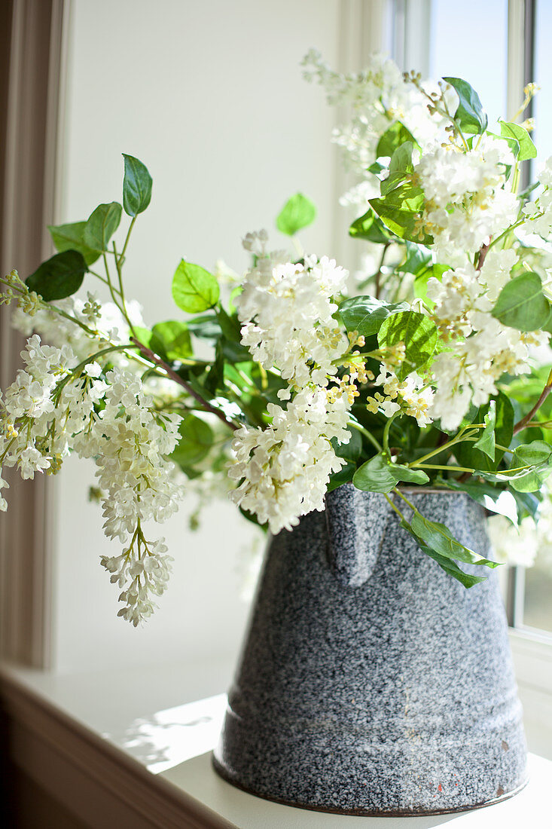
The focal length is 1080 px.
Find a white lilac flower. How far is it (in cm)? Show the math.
Location: (288, 458)
Edge pixels: (254, 512), (338, 396)
Size in the image = sqrt((338 - 254)^2 + (512 - 396)^2) = 143 px
Actual size: about 9.2 cm
Depth = focal length * actual size / size in the image = 1080 * 9.2 / 143 = 69.5 cm
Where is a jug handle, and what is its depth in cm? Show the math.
Location: (355, 532)
Edge pixels: (352, 586), (357, 489)
Size in the image = sqrt((357 - 352)^2 + (586 - 489)^2) = 97 px
Actual size: about 7.5 cm
Depth = focal length * actual size / size in the image = 1080 * 7.5 / 97 = 83.5 cm
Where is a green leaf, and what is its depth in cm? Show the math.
Location: (445, 561)
Edge pixels: (401, 524), (477, 583)
Size in the image = sqrt((477 - 401)^2 + (583 - 524)^2) = 96 px
Actual size: about 6.8 cm
Depth = focal length * actual size / size in the image = 1080 * 6.8 / 96 = 76.5 cm
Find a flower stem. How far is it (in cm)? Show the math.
Location: (182, 383)
Edge pixels: (130, 338), (236, 429)
Size in the image = sqrt((236 - 130)^2 + (429 - 338)^2) = 140 px
Actual size: about 11.2 cm
Depth = focal length * actual size / size in the image = 1080 * 11.2 / 140 = 86.4 cm
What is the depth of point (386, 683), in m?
0.844
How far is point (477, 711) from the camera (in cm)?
85.2
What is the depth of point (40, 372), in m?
0.756
